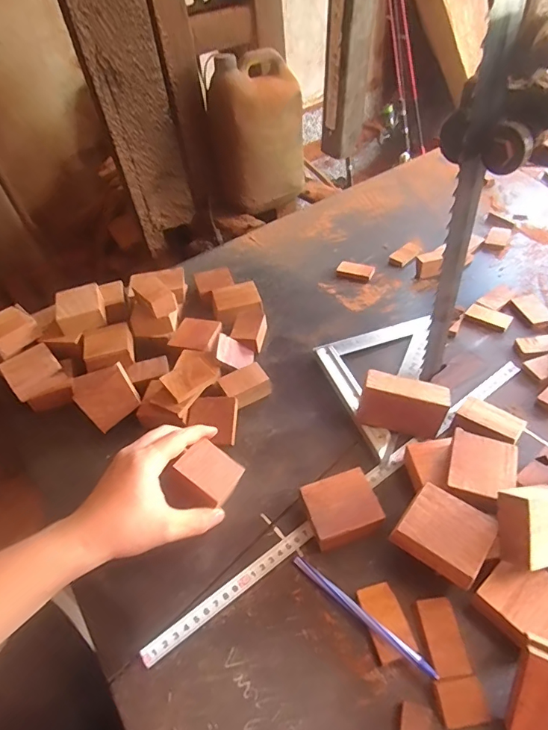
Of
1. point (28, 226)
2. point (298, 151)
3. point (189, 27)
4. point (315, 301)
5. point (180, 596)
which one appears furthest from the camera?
point (28, 226)

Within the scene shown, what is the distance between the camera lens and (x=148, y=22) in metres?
0.758

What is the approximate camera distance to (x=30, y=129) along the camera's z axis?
1271 millimetres

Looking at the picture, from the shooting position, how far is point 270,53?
0.874 m

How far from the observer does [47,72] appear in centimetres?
121.4

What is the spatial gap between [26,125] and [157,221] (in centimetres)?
63.2

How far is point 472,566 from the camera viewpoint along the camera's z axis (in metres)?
0.347

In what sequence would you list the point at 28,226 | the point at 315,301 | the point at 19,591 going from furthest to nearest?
the point at 28,226 → the point at 315,301 → the point at 19,591

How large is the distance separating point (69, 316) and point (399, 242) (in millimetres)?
526

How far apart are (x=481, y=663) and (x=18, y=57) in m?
1.538

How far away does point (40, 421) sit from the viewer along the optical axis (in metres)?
1.490

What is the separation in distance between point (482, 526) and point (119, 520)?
0.295m

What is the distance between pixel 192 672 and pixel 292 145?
2.978ft

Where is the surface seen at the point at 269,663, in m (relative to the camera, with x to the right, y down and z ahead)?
(-0.003, 0.239, 0.361)

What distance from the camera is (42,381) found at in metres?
0.558

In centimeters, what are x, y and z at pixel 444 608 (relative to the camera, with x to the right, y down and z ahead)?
(13.9, 19.8, 36.8)

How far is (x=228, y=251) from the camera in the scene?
0.798 metres

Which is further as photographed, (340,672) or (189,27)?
(189,27)

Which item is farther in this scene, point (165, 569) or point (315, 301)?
point (315, 301)

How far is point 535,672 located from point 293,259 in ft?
2.030

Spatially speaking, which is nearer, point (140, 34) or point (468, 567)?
point (468, 567)

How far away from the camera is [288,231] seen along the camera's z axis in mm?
836

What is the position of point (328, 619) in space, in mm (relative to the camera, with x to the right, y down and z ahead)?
(45, 214, 379)
